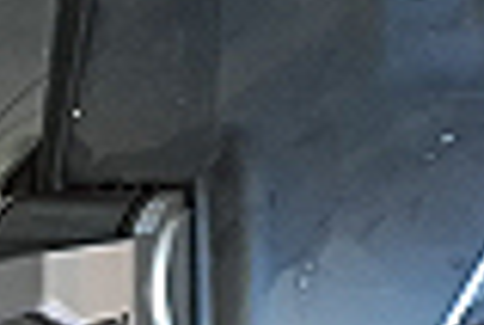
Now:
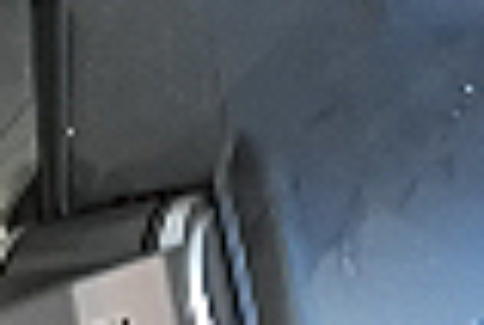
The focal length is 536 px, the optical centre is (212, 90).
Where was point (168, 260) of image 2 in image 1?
[138, 248]
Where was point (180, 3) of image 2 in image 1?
[197, 10]
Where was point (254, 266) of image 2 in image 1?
[219, 269]
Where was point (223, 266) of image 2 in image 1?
[188, 263]
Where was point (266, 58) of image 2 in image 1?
[265, 76]
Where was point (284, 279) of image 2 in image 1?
[245, 284]
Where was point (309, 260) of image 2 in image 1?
[269, 273]
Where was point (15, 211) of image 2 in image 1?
[10, 179]
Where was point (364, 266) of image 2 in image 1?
[318, 288]
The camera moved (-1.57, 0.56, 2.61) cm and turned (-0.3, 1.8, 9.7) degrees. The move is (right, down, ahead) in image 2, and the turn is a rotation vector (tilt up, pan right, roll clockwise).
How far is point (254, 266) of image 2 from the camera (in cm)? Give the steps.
Match in image 1: (219, 269)
Lens distortion: small
Without the rotation = (219, 269) rotated by (0.3, -1.8, -9.7) degrees = (232, 263)
Disparity in x = 232 - 254 = -22 px
Pixels from centre = 232 - 212 = 20 px
Depth = (focal length * move right - pixels from centre * move ahead) / disparity = (536 * (-1.57) - 20 * 2.61) / (-22) = (-841.52 - 52.2) / (-22) = -893.72 / (-22) = 40.6 cm
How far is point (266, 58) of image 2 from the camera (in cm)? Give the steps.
Match in image 1: (265, 76)
Lens distortion: small
Without the rotation = (265, 76) rotated by (0.3, -1.8, -9.7) degrees = (245, 66)
Disparity in x = 245 - 266 = -21 px
Pixels from centre = 245 - 212 = 33 px
Depth = (focal length * move right - pixels from centre * move ahead) / disparity = (536 * (-1.57) - 33 * 2.61) / (-21) = (-841.52 - 86.13) / (-21) = -927.65 / (-21) = 44.2 cm
